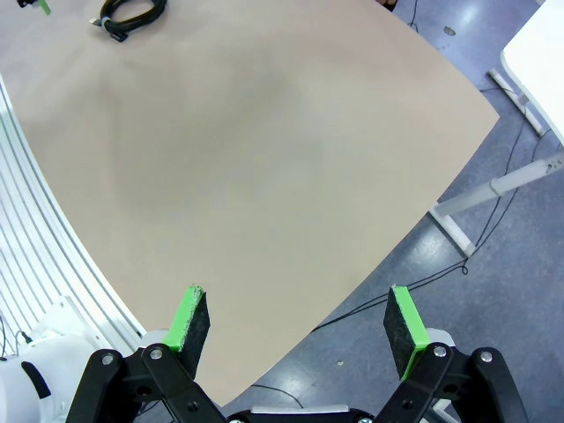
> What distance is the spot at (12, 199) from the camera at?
52.0 centimeters
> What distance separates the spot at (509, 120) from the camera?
140.7 centimeters
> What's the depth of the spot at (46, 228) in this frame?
51.2 centimeters
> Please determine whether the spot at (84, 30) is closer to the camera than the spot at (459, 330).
yes
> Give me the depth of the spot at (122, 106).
40.4 centimeters
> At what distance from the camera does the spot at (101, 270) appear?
36.3 centimeters
